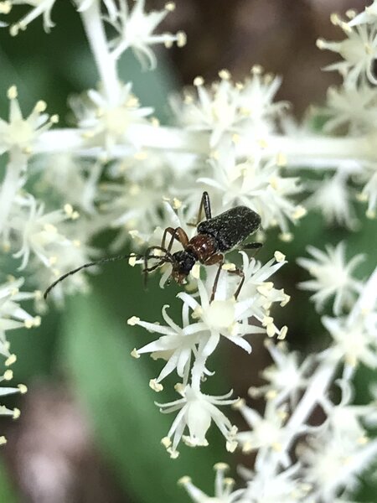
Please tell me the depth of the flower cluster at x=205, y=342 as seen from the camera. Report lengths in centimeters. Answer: Looking through the camera, the flower cluster at x=205, y=342 is about 6 centimeters away.
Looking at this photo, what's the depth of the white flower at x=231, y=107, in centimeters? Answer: The distance from the camera to the white flower at x=231, y=107 is 7 centimeters.
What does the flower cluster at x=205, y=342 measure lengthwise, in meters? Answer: The length of the flower cluster at x=205, y=342 is about 0.01 meters.
